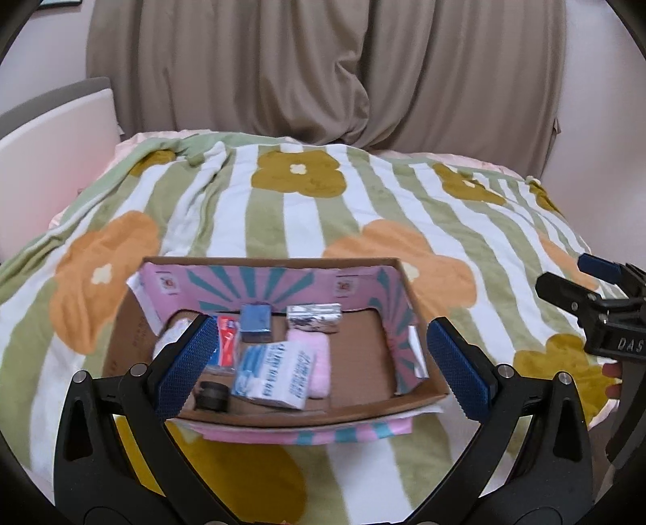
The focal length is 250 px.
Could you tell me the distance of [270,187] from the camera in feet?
1.88

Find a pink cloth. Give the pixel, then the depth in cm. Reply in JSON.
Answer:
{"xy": [317, 355], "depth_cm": 25.7}

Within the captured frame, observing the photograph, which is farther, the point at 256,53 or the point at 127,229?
the point at 256,53

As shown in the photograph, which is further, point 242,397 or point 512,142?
point 512,142

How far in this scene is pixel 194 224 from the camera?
1.490ft

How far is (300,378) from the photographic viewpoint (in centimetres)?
21.0

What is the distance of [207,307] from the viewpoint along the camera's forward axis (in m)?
0.30

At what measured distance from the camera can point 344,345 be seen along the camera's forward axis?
0.30 metres

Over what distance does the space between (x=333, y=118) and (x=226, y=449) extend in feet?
2.96

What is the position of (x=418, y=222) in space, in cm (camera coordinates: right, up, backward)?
(21.6, 6.0, -53.8)

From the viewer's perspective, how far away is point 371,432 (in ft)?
0.68

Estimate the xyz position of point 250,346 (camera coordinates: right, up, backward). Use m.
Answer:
(-0.084, -0.113, -0.265)

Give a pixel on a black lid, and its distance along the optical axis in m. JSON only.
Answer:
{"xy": [212, 396], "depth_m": 0.210}

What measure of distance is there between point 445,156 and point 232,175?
84.6cm

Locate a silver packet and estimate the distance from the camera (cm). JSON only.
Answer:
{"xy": [314, 317], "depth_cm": 27.8}

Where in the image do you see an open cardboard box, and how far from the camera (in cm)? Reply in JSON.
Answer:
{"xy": [420, 397], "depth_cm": 17.8}

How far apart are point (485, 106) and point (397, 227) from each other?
0.93 meters

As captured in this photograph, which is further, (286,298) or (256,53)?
(256,53)

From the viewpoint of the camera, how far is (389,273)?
0.958 ft

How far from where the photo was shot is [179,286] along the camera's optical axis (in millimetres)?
280

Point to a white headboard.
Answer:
[44, 149]

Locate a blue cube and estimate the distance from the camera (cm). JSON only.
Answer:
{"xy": [255, 318], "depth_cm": 28.6}

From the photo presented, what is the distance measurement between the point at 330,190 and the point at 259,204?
191 mm
